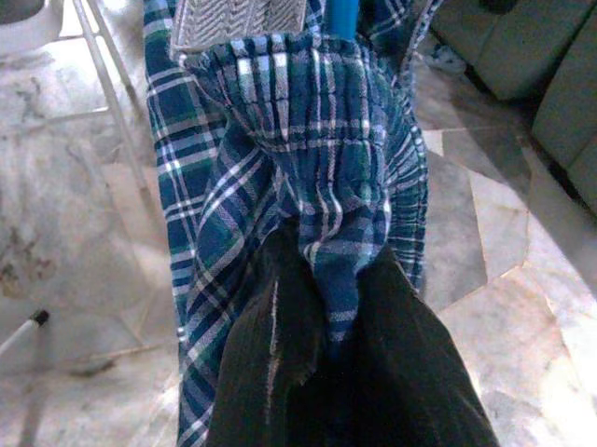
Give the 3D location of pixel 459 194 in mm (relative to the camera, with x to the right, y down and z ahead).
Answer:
(378, -73, 897)

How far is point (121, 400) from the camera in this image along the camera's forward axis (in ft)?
2.098

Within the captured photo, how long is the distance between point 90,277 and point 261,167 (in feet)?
2.579

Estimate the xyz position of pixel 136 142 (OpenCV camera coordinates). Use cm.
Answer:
(-39.7, -19.8, 90.5)

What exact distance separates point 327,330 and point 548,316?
0.895 metres

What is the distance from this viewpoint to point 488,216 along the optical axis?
2.870 feet

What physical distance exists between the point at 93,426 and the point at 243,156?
707 millimetres

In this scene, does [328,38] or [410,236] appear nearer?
[328,38]

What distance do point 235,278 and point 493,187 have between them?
0.961 meters

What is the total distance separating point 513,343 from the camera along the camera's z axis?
744 mm

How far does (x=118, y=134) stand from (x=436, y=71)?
906mm

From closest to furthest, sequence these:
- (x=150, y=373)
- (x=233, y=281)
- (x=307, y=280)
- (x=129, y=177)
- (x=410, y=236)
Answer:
(x=307, y=280) → (x=233, y=281) → (x=410, y=236) → (x=150, y=373) → (x=129, y=177)

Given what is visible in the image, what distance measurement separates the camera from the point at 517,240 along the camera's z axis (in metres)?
0.852

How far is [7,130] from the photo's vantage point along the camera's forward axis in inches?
35.57

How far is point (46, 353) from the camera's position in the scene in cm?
67.1

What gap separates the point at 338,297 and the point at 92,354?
757mm

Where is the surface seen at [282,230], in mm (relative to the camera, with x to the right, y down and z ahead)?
(-4, 1, 79)

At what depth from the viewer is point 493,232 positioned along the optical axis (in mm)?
856

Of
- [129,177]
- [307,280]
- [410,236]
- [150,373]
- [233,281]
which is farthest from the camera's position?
[129,177]

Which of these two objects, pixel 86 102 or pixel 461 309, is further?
pixel 86 102

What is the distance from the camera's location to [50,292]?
732mm

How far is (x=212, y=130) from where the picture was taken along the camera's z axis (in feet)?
0.372

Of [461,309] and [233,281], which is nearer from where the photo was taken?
[233,281]
